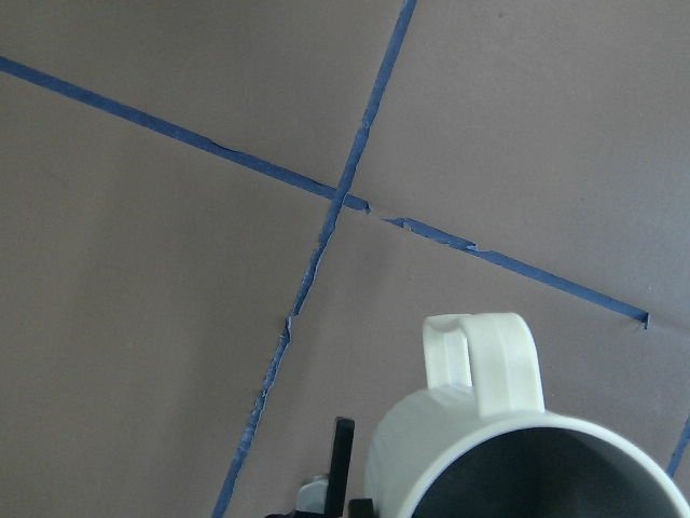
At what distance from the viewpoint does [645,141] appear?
0.441 m

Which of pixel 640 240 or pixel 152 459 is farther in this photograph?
pixel 640 240

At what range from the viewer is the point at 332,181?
405 millimetres

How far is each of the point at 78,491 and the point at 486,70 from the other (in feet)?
1.558

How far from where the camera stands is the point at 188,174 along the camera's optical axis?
38.8 centimetres

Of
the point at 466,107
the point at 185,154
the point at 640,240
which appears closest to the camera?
the point at 185,154

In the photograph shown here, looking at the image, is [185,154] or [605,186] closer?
[185,154]

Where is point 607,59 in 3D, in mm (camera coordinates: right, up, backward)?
(225, 173, -429)

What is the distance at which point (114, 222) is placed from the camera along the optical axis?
1.258 feet

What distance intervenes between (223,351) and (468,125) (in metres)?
0.273

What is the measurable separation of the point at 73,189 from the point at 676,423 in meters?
0.567

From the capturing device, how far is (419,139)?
0.412 m

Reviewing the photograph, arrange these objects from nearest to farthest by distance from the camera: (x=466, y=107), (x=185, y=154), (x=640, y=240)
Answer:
1. (x=185, y=154)
2. (x=466, y=107)
3. (x=640, y=240)

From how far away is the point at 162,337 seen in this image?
39.6cm

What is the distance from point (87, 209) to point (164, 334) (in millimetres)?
111

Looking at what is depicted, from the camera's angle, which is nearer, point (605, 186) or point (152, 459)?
point (152, 459)

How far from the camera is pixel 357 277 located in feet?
1.362

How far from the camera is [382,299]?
0.420 m

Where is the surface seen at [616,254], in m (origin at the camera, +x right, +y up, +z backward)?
(0.242, 0.007, -0.448)

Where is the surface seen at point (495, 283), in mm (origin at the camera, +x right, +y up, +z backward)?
(129, -18, -434)

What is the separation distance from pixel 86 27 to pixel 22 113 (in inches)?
3.12

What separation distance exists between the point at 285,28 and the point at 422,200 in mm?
172

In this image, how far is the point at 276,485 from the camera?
421 millimetres
